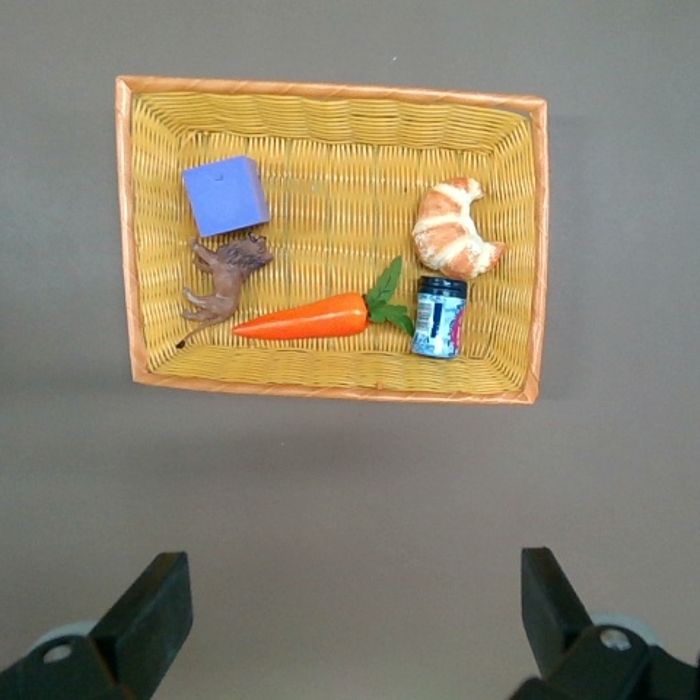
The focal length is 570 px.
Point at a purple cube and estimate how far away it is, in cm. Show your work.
Location: (225, 188)
Opposite edges: (191, 205), (262, 186)
Size in the image = sqrt((262 - 191)^2 + (205 - 186)^2) = 73 px
Physical size: about 6.8 cm
Depth = focal length * physical size / size in the image = 570 * 6.8 / 73 = 53.1 cm
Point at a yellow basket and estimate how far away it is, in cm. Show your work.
Location: (349, 156)
Opposite edges: (123, 232), (547, 250)
Size in the image = sqrt((547 - 123)^2 + (250 - 232)^2) = 424 px
Physical size: about 39.7 cm
Depth = focal length * physical size / size in the image = 570 * 39.7 / 424 = 53.4 cm
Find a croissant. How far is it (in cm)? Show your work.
Location: (452, 248)
Opposite edges: (434, 185), (472, 277)
Size in the image = sqrt((472 - 434)^2 + (277 - 185)^2) = 100 px
Physical size: about 9.8 cm
Depth = focal length * physical size / size in the image = 570 * 9.8 / 100 = 55.9 cm
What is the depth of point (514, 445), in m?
0.617
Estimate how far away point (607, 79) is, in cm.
57.3
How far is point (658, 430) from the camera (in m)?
0.616
